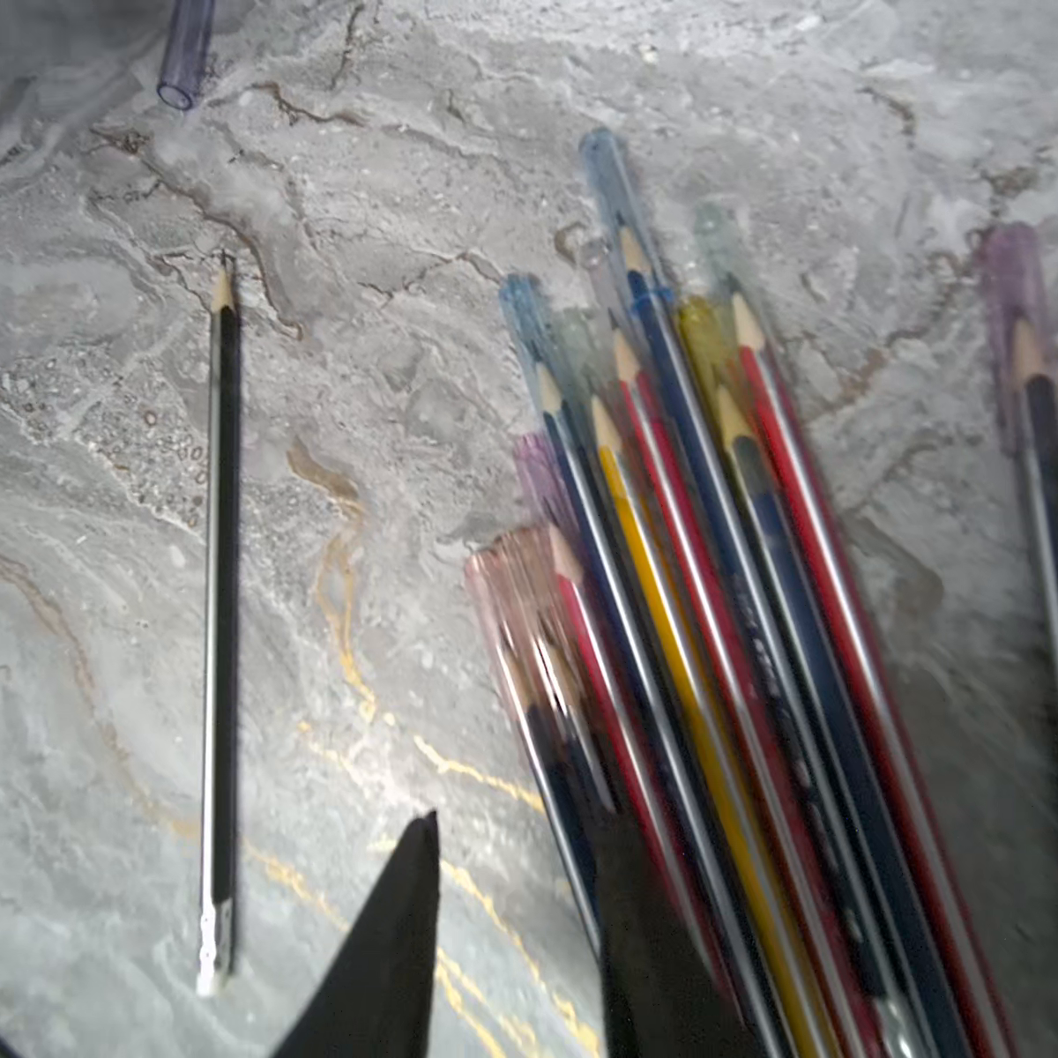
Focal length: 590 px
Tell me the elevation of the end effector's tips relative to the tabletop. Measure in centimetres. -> Around 4.5 centimeters
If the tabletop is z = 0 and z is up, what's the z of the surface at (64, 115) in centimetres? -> Around 0.0 centimeters
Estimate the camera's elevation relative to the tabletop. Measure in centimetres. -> Around 14.5 centimeters
